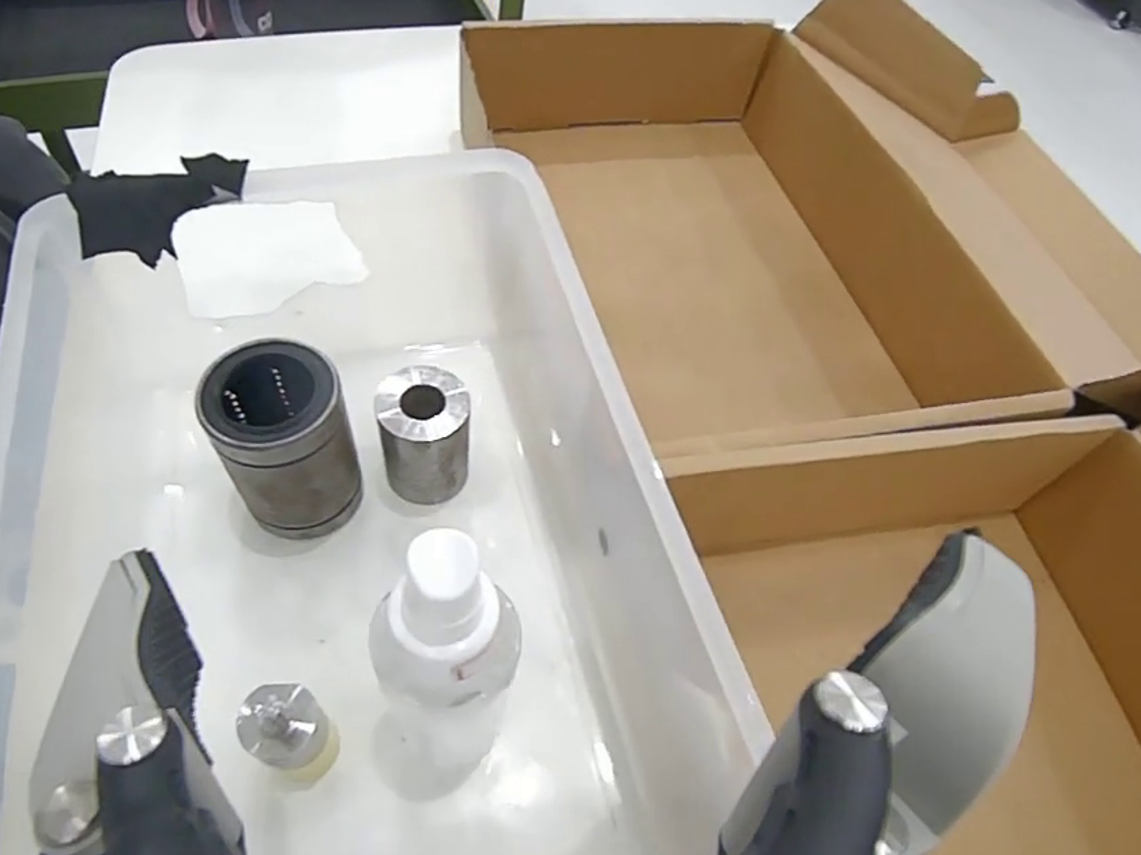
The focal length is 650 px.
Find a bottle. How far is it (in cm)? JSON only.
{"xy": [225, 4], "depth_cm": 78.3}
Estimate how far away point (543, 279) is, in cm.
25.6
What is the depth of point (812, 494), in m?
0.26
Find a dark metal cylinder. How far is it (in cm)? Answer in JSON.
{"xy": [309, 448], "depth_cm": 23.6}
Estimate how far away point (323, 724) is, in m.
0.22
